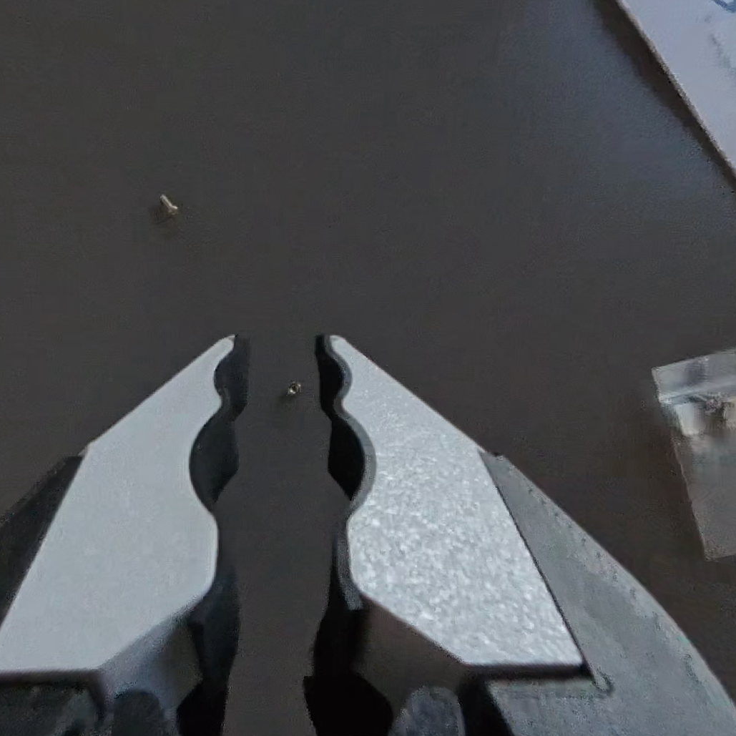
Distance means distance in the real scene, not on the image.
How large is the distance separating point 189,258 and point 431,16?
126 mm

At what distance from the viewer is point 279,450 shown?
0.17m

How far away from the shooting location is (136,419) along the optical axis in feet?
0.32

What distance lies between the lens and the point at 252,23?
0.20 meters

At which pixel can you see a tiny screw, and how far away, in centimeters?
(292,388), 17.7 centimeters

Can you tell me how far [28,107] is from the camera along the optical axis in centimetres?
17.9

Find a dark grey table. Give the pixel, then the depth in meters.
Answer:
[51, 74], 0.183 meters

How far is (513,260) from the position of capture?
7.97 inches

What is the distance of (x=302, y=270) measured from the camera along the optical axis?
18.7cm

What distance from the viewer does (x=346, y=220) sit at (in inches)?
7.61

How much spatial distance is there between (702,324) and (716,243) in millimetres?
31

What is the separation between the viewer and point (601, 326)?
204 mm

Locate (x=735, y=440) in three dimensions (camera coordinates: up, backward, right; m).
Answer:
(-0.023, -0.198, 0.113)

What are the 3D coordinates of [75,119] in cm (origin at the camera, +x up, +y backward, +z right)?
(8.2, -18.1, -9.8)
